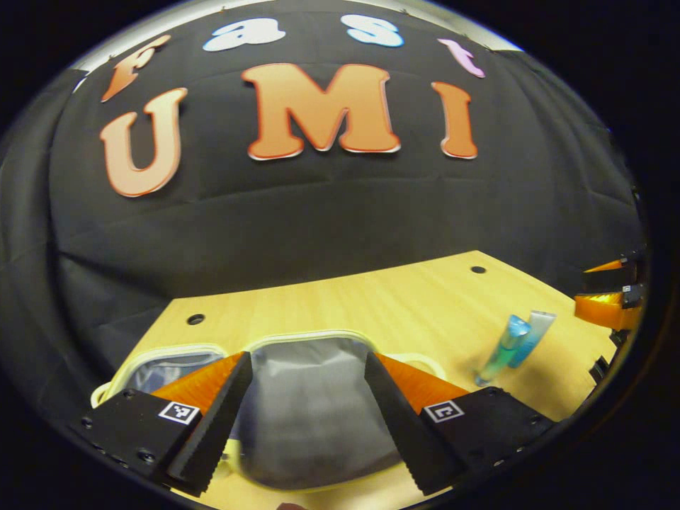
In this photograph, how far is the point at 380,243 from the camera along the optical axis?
65.9 centimetres

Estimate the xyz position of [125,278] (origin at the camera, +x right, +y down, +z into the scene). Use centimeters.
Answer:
(-67.4, 8.1, 47.6)

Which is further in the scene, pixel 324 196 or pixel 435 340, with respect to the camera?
pixel 324 196

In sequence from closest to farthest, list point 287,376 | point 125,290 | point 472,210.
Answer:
point 287,376, point 125,290, point 472,210

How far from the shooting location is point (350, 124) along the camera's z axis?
47.8 centimetres

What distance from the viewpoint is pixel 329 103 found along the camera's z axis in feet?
1.435

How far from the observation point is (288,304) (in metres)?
0.568

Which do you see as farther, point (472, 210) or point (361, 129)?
point (472, 210)

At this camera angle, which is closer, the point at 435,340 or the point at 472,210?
the point at 435,340

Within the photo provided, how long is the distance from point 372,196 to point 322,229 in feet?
0.557

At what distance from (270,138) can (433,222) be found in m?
0.541

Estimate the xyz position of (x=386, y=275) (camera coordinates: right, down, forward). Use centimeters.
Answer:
(14.3, 6.9, 68.1)

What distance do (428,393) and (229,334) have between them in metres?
0.485

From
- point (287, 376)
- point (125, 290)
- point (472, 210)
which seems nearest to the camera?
point (287, 376)

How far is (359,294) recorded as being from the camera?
23.31 inches

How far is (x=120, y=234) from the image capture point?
0.423m

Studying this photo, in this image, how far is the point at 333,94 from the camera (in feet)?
1.407

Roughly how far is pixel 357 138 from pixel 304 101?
0.169m

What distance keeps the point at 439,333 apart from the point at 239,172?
1.979 ft

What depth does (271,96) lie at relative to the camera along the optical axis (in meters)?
0.395

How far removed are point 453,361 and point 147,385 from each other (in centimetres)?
54.6

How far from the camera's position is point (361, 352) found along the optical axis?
0.358m

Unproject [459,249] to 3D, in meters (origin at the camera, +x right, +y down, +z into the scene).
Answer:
(0.447, -0.024, 0.763)
